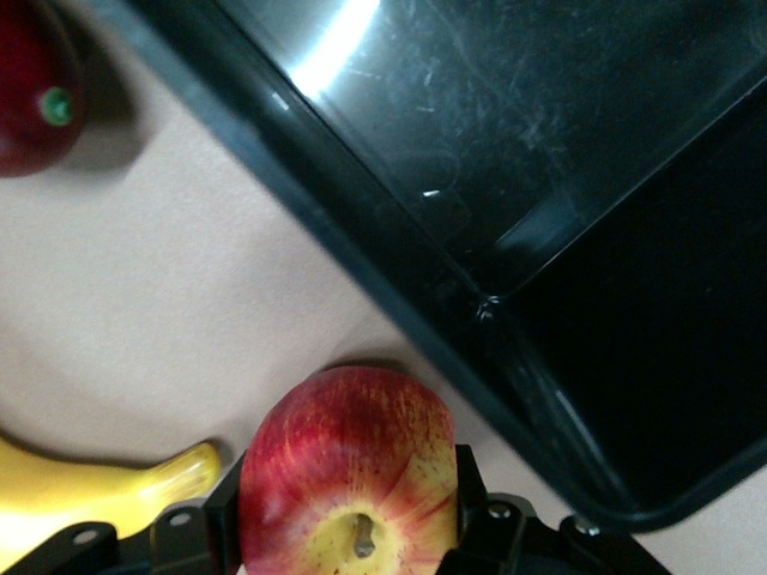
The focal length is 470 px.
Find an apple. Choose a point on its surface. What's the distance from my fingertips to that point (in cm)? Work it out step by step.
Where the fingertips would meet: at (358, 468), depth ~ 16.4 cm
Apple: at (350, 476), depth ~ 11.6 cm
Forward = object depth - fingertip depth = 11.6 - 16.4 = -4.8 cm
Right of the fingertips ~ 0.1 cm
Down from the fingertips ~ -1.6 cm
Straight-line distance = sqrt(forward**2 + right**2 + down**2) = sqrt((-4.8)**2 + 0.1**2 + (-1.6)**2) = 5.1 cm
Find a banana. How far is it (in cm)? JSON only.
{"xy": [49, 496], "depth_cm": 16.2}
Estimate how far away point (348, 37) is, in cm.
14.3
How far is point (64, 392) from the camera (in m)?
0.17
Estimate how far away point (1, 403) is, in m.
0.17
